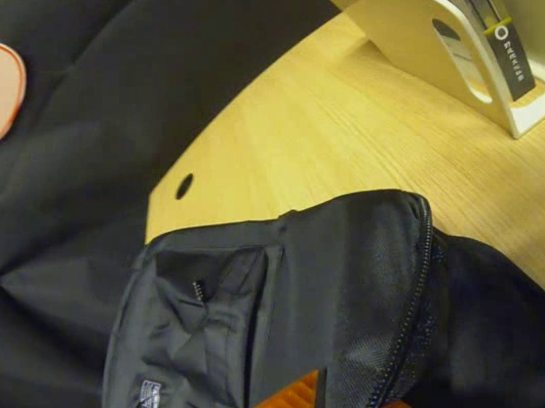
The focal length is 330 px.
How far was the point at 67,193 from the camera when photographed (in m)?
0.637

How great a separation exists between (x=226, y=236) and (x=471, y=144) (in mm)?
260

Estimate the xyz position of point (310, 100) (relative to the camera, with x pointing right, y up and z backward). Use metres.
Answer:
(0.048, 0.167, -0.445)

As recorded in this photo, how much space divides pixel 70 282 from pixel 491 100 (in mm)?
980

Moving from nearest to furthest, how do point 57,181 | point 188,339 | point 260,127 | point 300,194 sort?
point 188,339 → point 300,194 → point 260,127 → point 57,181

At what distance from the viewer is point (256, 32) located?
1.823 feet

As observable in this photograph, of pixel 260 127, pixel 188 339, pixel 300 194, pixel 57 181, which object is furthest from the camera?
pixel 57 181

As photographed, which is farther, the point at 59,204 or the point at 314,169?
the point at 59,204

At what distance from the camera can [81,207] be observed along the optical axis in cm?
68.4

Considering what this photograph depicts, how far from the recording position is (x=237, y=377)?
0.780 ft

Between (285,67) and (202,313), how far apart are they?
1.653 ft

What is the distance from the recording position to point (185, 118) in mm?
654

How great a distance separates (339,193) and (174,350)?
246mm

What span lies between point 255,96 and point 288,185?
30.1cm

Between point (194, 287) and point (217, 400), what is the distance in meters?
0.131

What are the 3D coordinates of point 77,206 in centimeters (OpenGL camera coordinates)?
(-45.8, 1.1, -67.5)

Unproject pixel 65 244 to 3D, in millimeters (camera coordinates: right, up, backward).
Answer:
(-547, -94, -732)

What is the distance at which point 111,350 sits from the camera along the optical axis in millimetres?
340

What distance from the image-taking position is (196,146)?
68.1cm

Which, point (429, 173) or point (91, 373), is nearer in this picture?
point (429, 173)

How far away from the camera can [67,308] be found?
748 mm

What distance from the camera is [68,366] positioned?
645mm
